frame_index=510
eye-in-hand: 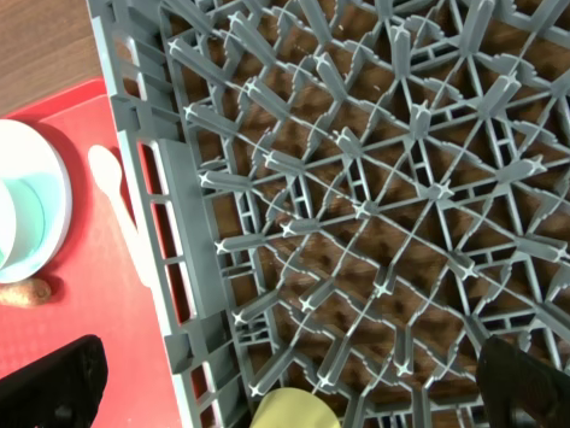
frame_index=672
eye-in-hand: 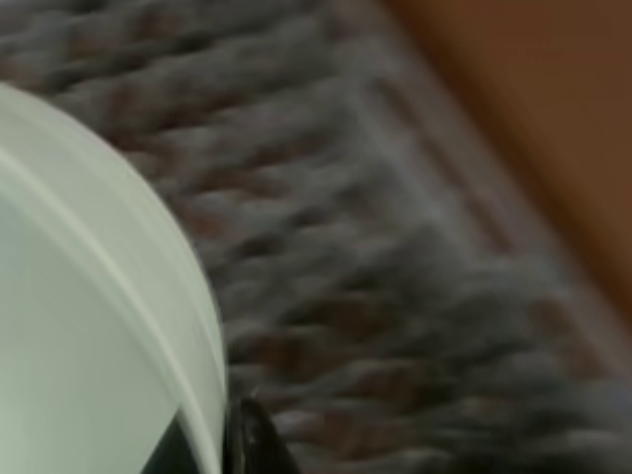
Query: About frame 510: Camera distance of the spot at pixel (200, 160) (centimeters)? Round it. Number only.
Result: 39
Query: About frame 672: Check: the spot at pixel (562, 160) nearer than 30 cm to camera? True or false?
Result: False
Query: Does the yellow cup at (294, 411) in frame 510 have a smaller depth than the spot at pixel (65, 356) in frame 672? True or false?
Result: False
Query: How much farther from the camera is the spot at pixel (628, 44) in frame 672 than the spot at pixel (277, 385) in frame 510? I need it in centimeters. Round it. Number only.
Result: 20
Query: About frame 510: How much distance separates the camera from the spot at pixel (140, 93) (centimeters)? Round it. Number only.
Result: 34
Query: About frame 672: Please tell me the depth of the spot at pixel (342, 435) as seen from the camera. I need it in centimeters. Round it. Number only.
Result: 43
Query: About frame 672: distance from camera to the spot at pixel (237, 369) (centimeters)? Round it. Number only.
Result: 40
